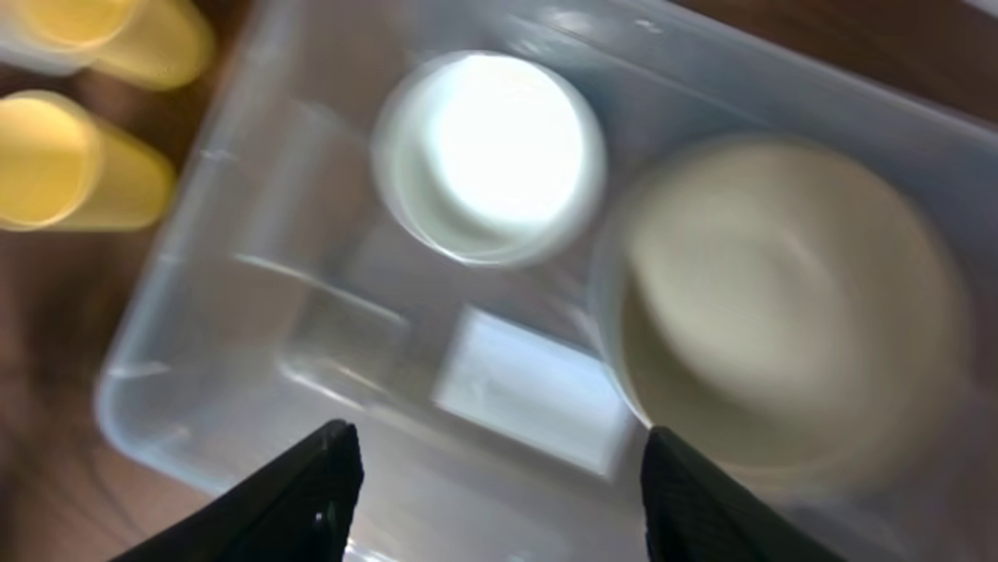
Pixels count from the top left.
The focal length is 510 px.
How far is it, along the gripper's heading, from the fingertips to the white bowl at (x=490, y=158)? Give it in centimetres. 25.2cm
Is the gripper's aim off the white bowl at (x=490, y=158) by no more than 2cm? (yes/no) yes
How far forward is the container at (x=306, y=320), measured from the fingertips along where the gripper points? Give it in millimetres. 237mm
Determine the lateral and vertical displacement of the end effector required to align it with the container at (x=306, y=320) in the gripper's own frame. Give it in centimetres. 13.3cm to the left; 10.3cm down
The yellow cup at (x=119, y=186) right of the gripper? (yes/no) no
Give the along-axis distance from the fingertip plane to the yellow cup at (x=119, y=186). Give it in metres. 0.220m
